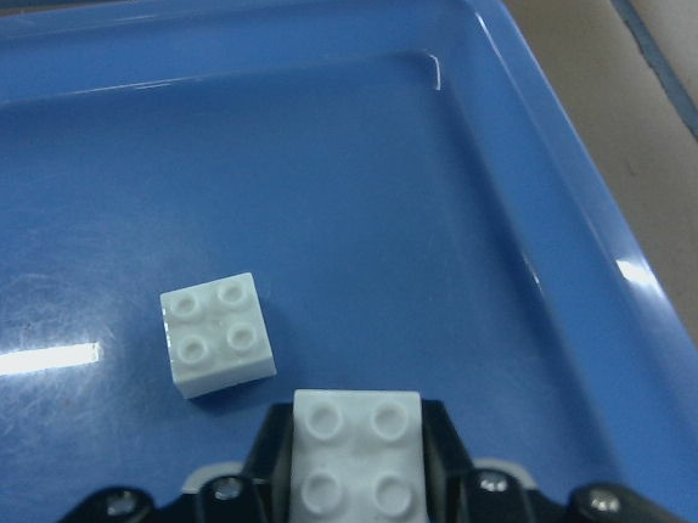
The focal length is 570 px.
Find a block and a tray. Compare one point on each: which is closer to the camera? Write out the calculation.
Block: pixel (213, 320), depth ≈ 18.6 cm
Tray: pixel (355, 140), depth ≈ 25.2 cm
Depths: 18.6 < 25.2
Closer: block
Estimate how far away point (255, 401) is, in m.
0.193
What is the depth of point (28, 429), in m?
0.188
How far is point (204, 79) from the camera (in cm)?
27.0
